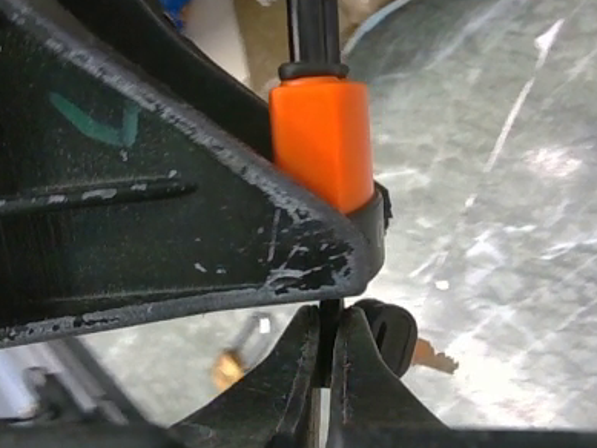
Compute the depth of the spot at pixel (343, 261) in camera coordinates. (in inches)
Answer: ~4.4 inches
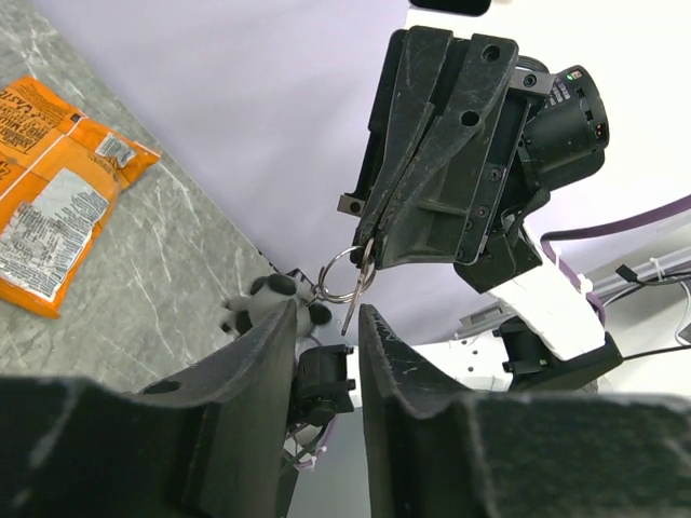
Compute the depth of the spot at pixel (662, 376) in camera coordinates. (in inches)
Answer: ~35.4 inches
